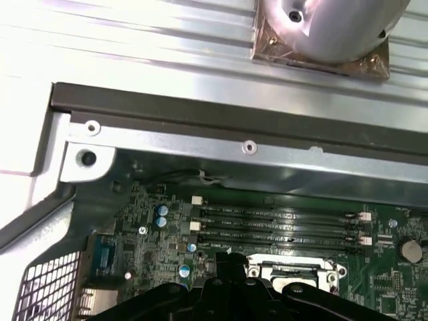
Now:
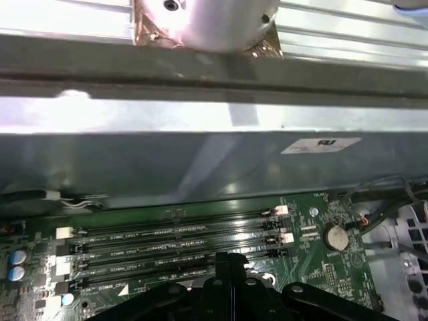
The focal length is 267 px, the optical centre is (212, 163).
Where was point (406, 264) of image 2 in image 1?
out of view
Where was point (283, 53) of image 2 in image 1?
[389, 65]
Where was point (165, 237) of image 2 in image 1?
[263, 218]
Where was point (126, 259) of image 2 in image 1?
[232, 229]
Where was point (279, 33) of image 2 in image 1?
[389, 44]
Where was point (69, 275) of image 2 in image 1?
[195, 231]
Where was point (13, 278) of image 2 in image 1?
[159, 224]
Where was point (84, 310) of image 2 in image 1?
[200, 258]
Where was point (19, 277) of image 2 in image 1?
[163, 224]
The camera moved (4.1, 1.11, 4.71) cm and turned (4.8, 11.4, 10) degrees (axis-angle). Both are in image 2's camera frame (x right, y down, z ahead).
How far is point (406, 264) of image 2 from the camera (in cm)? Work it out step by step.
Same point in image 1: out of view, so can't triangulate
Depth ≈ 25.0 cm
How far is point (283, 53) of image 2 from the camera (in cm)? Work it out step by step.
Same point in image 1: (389, 65)
Lens distortion: small
Without the rotation = (389, 65) rotated by (-4.8, -11.4, -10) degrees = (302, 76)
Parallax in y = 76 − 53 = 23 px
Pixels from centre = 76 − 163 = -87 px
Depth = (focal length × move down − pixels from centre × move ahead) ÷ parallax = (267 × 1.11 − (-87) × 4.71) ÷ 23 = (296.37 − (-409.77)) ÷ 23 = 706.14 ÷ 23 = 30.7 cm
